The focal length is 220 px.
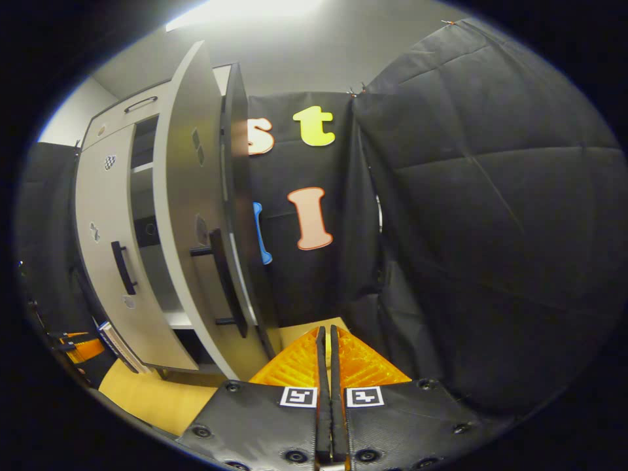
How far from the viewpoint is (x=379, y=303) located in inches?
38.79

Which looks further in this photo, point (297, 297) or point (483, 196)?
point (297, 297)

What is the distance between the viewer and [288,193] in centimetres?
87.7

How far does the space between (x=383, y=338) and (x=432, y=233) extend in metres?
0.74

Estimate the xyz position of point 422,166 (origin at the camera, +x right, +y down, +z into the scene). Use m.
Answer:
(0.321, -0.238, 0.538)

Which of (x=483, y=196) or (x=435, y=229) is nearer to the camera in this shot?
(x=483, y=196)

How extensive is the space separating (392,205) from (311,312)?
68.0 cm

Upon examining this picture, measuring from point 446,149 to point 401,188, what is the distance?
0.27 m

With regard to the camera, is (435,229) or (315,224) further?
(315,224)

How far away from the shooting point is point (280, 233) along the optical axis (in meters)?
0.89

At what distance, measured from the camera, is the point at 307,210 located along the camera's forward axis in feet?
2.96

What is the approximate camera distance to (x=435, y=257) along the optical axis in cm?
58.5

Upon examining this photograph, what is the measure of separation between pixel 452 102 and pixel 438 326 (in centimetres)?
82.7

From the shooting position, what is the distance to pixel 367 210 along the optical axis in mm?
943

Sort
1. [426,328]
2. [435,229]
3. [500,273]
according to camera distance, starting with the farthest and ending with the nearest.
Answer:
1. [426,328]
2. [435,229]
3. [500,273]

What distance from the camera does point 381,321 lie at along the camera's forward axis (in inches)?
38.16

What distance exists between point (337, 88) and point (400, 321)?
4.644ft

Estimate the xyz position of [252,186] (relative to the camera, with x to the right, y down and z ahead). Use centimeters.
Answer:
(-26.1, -23.7, 84.3)

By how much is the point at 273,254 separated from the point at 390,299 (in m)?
0.61

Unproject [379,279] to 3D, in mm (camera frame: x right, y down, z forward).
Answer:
(324, 246, 990)

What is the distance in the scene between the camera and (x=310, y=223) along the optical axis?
0.91 metres

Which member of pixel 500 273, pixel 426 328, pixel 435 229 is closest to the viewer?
pixel 500 273

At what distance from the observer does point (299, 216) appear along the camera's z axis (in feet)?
2.94
